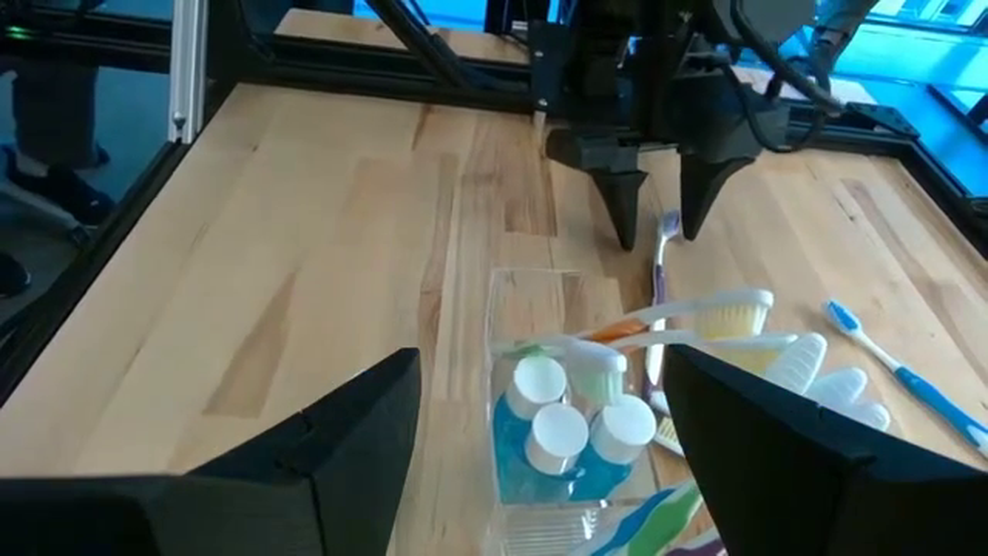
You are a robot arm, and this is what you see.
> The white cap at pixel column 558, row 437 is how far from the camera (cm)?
Estimated at 19.4 centimetres.
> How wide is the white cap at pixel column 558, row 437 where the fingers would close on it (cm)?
2.1 centimetres, roughly.
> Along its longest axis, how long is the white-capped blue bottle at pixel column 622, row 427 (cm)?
My estimate is 5.0 centimetres.
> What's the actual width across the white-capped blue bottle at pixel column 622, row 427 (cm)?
Somewhere near 2.0 centimetres.
